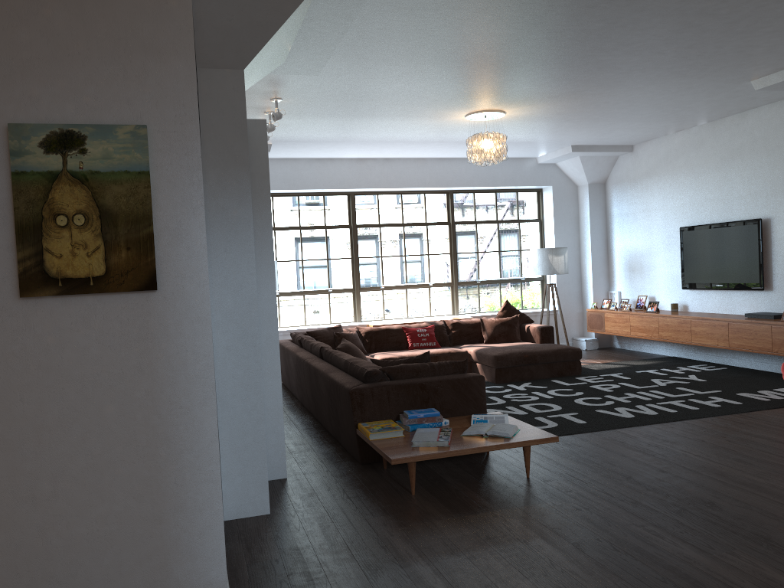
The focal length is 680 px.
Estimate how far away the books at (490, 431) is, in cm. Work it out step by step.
Opposite edges: (467, 428), (517, 431)
Physical span ≈ 33.4 cm
Span in pixels = √((517 - 467)² + (431 - 428)²) = 50 px
Depth = focal length × physical span / span in pixels = 680 × 33.4 / 50 = 454.2 cm
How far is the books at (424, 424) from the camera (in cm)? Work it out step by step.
Opposite edges: (399, 421), (449, 421)
Physical span ≈ 35.1 cm
Span in pixels = 449 - 399 = 50 px
Depth = focal length × physical span / span in pixels = 680 × 35.1 / 50 = 477.4 cm
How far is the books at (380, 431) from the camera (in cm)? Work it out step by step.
Opposite edges: (360, 432), (402, 427)
Physical span ≈ 28.0 cm
Span in pixels = √((402 - 360)² + (432 - 427)²) = 42 px
Depth = focal length × physical span / span in pixels = 680 × 28.0 / 42 = 453.3 cm
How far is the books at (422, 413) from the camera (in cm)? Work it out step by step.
Opposite edges: (402, 415), (439, 412)
Physical span ≈ 25.9 cm
Span in pixels = √((439 - 402)² + (415 - 412)²) = 37 px
Depth = focal length × physical span / span in pixels = 680 × 25.9 / 37 = 476.0 cm
